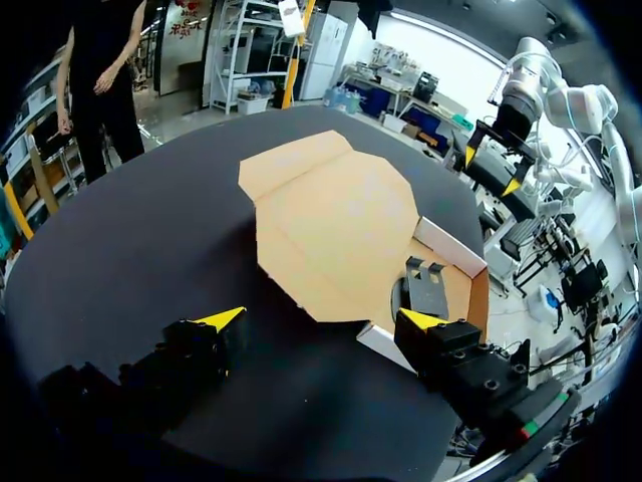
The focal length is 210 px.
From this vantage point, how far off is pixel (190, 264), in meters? 0.194 m
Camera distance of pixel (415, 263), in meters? 0.240 m
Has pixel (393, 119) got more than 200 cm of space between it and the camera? yes
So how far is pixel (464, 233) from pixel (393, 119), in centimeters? 388.7 cm
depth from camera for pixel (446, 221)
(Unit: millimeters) 372 mm
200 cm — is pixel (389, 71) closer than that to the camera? no
